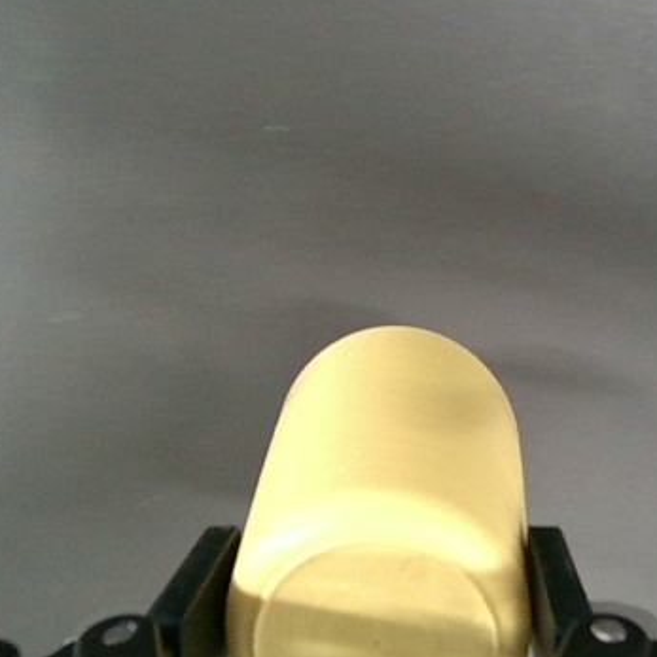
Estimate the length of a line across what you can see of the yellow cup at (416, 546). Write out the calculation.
True size ≈ 5.2 cm
Edges: (241, 546), (523, 546)
Size in the image = 523 - 241 = 282 px
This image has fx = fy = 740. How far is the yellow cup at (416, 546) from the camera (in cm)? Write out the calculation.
Depth = focal length × true size / size in the image = 740 × 5.2 / 282 = 13.6 cm
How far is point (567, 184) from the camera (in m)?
0.272
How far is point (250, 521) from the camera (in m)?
0.144
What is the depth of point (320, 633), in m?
0.130
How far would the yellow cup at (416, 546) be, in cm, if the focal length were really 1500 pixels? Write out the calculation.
Depth = focal length × true size / size in the image = 1500 × 5.2 / 282 = 27.7 cm
